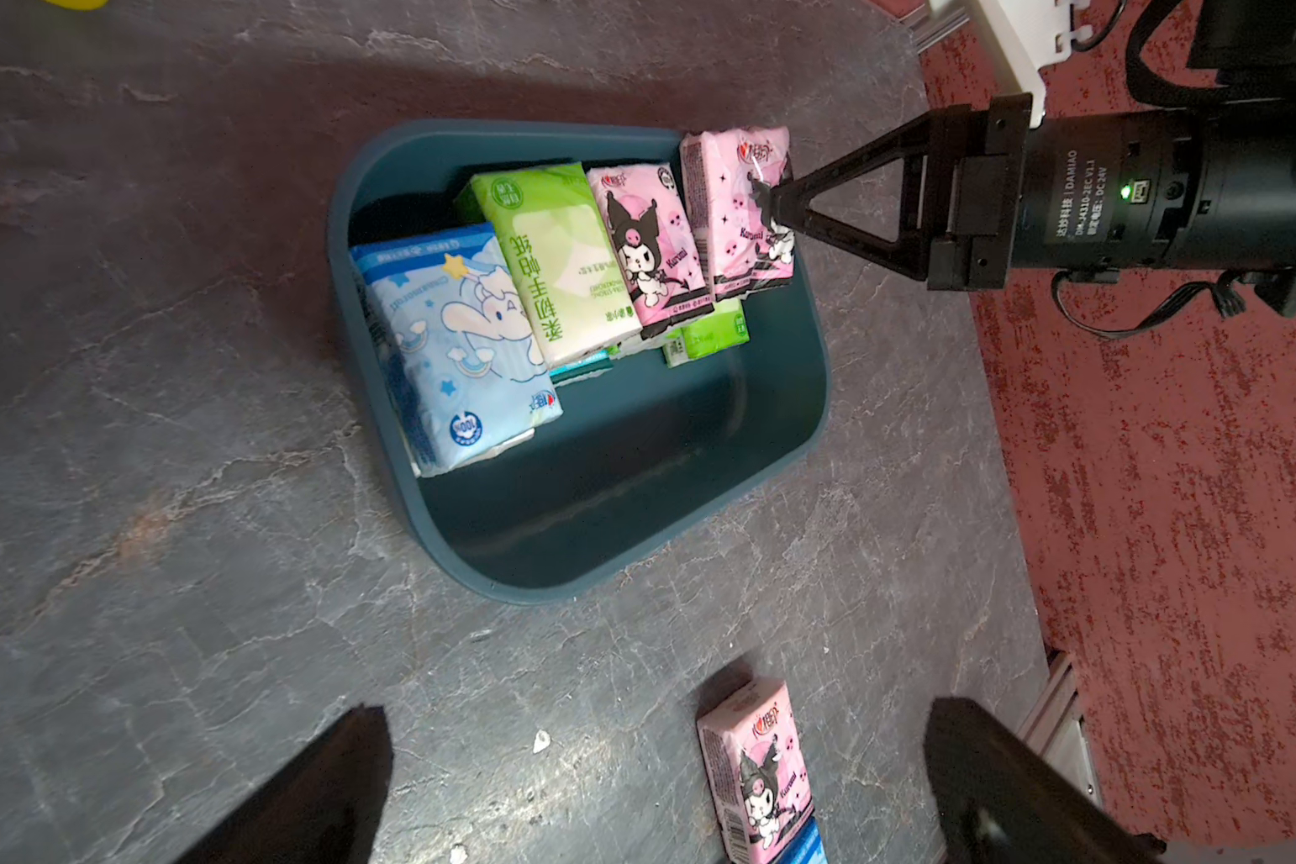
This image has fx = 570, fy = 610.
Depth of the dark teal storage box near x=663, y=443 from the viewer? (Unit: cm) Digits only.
32

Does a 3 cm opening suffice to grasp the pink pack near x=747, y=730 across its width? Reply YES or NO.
NO

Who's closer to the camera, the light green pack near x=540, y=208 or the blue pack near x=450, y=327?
blue pack

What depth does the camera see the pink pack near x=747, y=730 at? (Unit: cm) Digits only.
30

